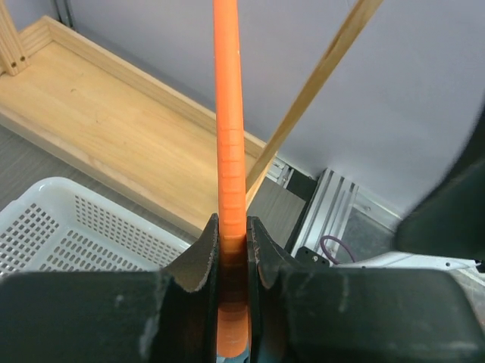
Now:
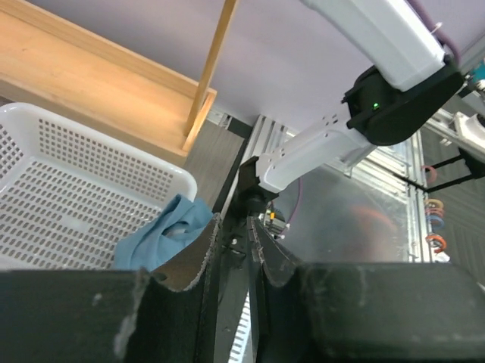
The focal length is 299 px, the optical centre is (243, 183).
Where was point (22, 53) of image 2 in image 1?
[73, 96]
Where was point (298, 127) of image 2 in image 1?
[372, 188]
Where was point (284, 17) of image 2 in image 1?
[377, 72]
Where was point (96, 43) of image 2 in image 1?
[149, 84]
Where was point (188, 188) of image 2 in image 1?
hidden
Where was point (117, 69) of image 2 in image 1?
[169, 112]
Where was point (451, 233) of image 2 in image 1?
out of view
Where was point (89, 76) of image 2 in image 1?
[138, 122]
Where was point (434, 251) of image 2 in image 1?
out of view
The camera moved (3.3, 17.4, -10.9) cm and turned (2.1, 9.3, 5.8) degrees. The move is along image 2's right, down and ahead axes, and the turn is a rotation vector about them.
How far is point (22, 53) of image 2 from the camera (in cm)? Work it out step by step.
In image 1: (73, 96)
Lens distortion: small
With the camera's turn undone = (73, 96) rotated by (-2.1, -9.3, -5.8) degrees = (-5, 120)
Disparity in y = 120 − 53 = 67 px
Pixels from centre = 120 − 183 = -63 px
Depth = (focal length × move down − pixels from centre × move ahead) ÷ disparity = (299 × 17.4 − (-63) × (-10.9)) ÷ 67 = (5202.6 − 686.7) ÷ 67 = 4515.9 ÷ 67 = 67.4 cm
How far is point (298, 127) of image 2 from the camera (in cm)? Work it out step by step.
In image 1: (372, 188)
Lens distortion: small
With the camera's turn undone = (372, 188) rotated by (-2.1, -9.3, -5.8) degrees = (318, 188)
Disparity in y = 188 − 127 = 61 px
Pixels from centre = 188 − 183 = 5 px
Depth = (focal length × move down − pixels from centre × move ahead) ÷ disparity = (299 × 17.4 − 5 × (-10.9)) ÷ 61 = (5202.6 − (-54.5)) ÷ 61 = 5257.1 ÷ 61 = 86.2 cm
